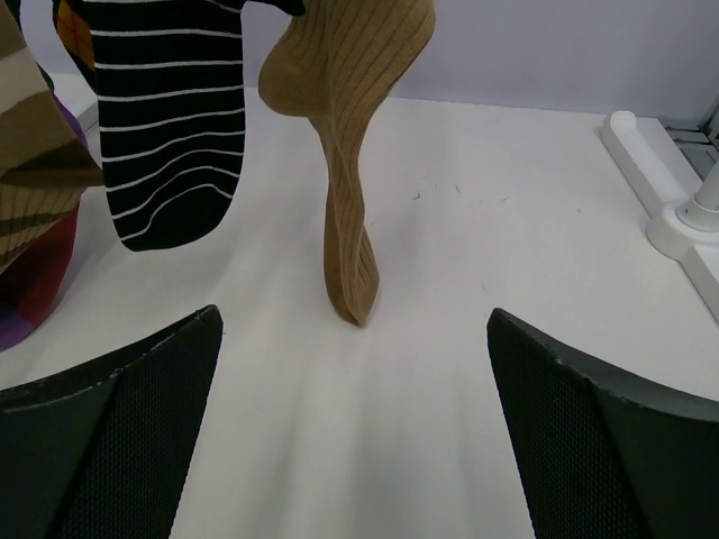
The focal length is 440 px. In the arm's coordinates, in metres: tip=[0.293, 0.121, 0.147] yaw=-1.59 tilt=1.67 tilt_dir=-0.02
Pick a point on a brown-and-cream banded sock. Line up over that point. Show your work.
Brown-and-cream banded sock: at (48, 167)
Where the gripper would land: (355, 471)
Offset right in the image ≈ -0.172 m
Offset up in the image ≈ 0.119 m
Image right, in the arm's axes = (cos(yaw), sin(yaw)) = (cos(-1.59), sin(-1.59)) = (-0.019, -1.000)
Image up, in the arm's axes = (-sin(yaw), cos(yaw)) = (1.000, -0.019)
Move = offset right · image right + offset up · image up = -0.172 · (-0.019, -1.000) + 0.119 · (1.000, -0.019) = (0.122, 0.170) m
Goal = tip + move = (0.293, 0.121) + (0.122, 0.170) = (0.415, 0.291) m
Length of the move = √(0.122² + 0.170²) = 0.209 m
Lined up before moving (within 0.02 m)? 0.209 ≥ 0.02, so no
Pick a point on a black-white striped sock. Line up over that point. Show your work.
Black-white striped sock: at (169, 55)
Where the gripper would land: (355, 471)
Offset right in the image ≈ -0.072 m
Offset up in the image ≈ 0.084 m
Image right, in the arm's axes = (cos(yaw), sin(yaw)) = (cos(-1.59), sin(-1.59)) = (-0.019, -1.000)
Image up, in the arm's axes = (-sin(yaw), cos(yaw)) = (1.000, -0.019)
Move = offset right · image right + offset up · image up = -0.072 · (-0.019, -1.000) + 0.084 · (1.000, -0.019) = (0.085, 0.070) m
Goal = tip + move = (0.293, 0.121) + (0.085, 0.070) = (0.378, 0.191) m
Length of the move = √(0.085² + 0.070²) = 0.110 m
Lined up before moving (within 0.02 m)? 0.110 ≥ 0.02, so no
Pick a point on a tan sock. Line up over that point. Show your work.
Tan sock: at (340, 56)
Where the gripper would land: (355, 471)
Offset right in the image ≈ -0.006 m
Offset up in the image ≈ 0.104 m
Image right, in the arm's axes = (cos(yaw), sin(yaw)) = (cos(-1.59), sin(-1.59)) = (-0.019, -1.000)
Image up, in the arm's axes = (-sin(yaw), cos(yaw)) = (1.000, -0.019)
Move = offset right · image right + offset up · image up = -0.006 · (-0.019, -1.000) + 0.104 · (1.000, -0.019) = (0.104, 0.004) m
Goal = tip + move = (0.293, 0.121) + (0.104, 0.004) = (0.397, 0.125) m
Length of the move = √(0.104² + 0.004²) = 0.104 m
Lined up before moving (within 0.02 m)? 0.104 ≥ 0.02, so no
